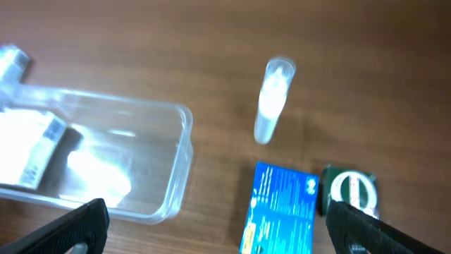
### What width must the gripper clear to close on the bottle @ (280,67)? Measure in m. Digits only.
0.029

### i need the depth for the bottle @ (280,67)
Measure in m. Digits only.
0.240

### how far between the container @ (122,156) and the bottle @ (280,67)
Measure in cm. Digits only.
26.1

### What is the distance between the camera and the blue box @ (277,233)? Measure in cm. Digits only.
26.2

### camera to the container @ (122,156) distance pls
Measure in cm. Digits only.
34.6

